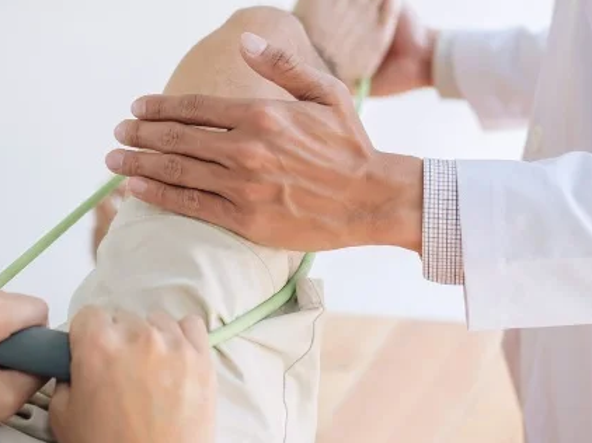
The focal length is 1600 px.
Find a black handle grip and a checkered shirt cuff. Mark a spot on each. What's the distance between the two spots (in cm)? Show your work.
Black handle grip: pixel (37, 353), depth: about 94.8 cm
Checkered shirt cuff: pixel (442, 225), depth: about 104.2 cm
Gap in the image plane: about 26.3 cm
Depth gap = 104.2 - 94.8 = 9.4 cm
Distance = sqrt(gap in the image plane^2 + depth gap^2) = sqrt(26.3^2 + 9.4^2) = 27.9 cm
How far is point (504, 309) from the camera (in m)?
1.04
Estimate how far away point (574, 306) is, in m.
1.04
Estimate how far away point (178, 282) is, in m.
1.03
